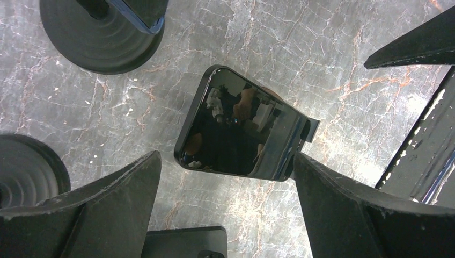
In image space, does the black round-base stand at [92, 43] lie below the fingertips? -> no
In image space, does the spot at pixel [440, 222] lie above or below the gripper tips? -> below
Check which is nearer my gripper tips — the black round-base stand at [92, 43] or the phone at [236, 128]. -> the phone
